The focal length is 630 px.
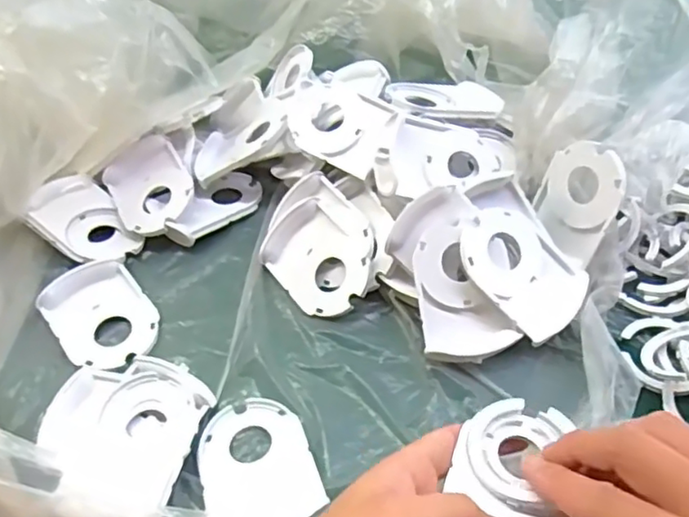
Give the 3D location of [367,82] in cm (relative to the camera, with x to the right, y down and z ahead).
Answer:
(1.7, -12.7, 45.3)

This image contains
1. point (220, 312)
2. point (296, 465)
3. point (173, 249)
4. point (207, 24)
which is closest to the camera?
point (296, 465)

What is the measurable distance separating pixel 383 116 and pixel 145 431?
0.820 ft

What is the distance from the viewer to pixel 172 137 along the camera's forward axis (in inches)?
19.11

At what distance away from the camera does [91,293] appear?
41.8 cm

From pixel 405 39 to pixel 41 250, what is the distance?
0.351 metres

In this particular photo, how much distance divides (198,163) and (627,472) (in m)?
0.364

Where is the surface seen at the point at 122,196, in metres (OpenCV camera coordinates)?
(-0.165, -0.046, 0.469)

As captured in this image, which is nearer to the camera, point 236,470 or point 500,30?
point 236,470

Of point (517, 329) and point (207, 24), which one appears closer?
point (517, 329)

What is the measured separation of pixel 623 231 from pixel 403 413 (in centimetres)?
18.8

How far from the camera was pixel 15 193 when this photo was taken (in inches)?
16.41

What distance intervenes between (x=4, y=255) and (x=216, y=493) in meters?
0.240

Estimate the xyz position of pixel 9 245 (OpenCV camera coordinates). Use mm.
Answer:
(-235, -9, 445)

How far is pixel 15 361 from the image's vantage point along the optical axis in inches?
15.35

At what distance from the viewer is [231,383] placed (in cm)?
37.3

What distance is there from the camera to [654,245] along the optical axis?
15.56 inches

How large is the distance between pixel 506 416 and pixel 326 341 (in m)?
0.130

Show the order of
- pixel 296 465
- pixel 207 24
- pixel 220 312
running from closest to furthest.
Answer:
pixel 296 465 → pixel 220 312 → pixel 207 24

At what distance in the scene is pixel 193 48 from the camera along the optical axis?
0.469 m

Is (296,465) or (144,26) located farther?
(144,26)

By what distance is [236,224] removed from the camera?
0.464m

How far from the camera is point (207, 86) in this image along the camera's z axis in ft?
1.551
